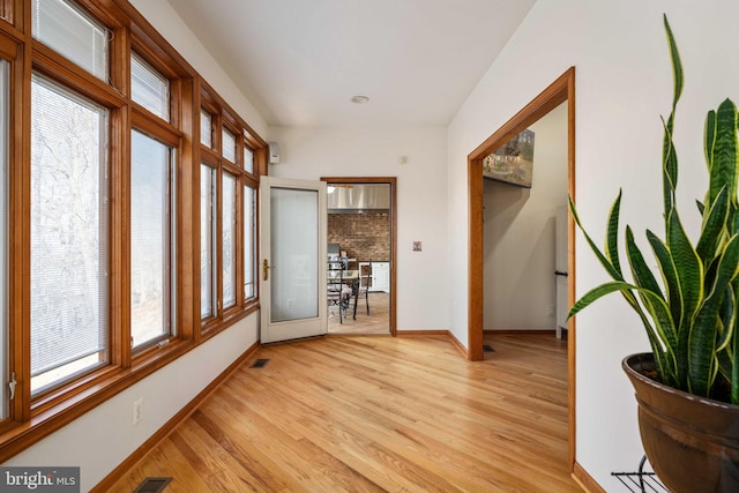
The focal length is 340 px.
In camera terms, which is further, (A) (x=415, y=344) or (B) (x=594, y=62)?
(A) (x=415, y=344)

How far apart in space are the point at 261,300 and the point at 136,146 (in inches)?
91.8

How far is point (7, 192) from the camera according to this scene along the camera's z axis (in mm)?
1227

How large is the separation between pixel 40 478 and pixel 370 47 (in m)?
3.03

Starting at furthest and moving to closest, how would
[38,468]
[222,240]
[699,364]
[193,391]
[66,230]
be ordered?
1. [222,240]
2. [193,391]
3. [66,230]
4. [38,468]
5. [699,364]

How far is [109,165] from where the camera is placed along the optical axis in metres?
1.78

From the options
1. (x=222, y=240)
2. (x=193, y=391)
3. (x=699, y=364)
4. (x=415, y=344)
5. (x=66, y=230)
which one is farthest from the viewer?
(x=415, y=344)

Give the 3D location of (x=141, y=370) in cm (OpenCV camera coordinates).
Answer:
(-125, 68, 184)

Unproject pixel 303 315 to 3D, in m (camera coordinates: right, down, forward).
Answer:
(-0.85, 0.89, 4.30)

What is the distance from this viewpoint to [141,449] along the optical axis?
6.02ft

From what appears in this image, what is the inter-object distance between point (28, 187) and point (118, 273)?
0.62 metres

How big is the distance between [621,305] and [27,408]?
2.37 m

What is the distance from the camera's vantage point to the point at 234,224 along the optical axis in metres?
3.57

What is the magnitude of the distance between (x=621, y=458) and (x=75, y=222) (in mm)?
2634

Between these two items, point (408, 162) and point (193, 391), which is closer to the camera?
point (193, 391)

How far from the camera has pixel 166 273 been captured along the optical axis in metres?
2.36

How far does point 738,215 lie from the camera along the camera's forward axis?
28.0 inches

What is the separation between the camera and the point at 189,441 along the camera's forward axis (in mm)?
2004

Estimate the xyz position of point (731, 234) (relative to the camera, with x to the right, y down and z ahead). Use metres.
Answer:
(0.79, -0.03, 0.73)

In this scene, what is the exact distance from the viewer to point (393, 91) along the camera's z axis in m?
3.36

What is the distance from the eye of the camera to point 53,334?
4.84ft

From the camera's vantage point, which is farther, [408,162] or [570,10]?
[408,162]

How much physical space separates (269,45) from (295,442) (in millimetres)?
2774
